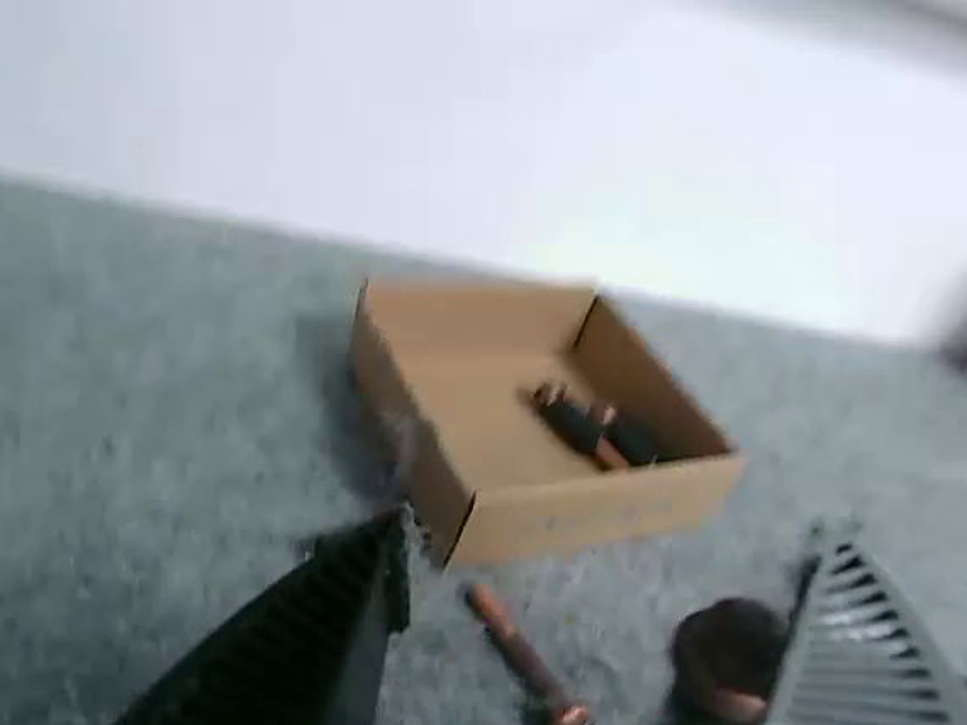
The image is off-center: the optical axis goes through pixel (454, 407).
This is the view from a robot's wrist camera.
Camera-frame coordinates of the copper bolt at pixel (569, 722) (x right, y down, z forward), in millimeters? [42, 115, 282]
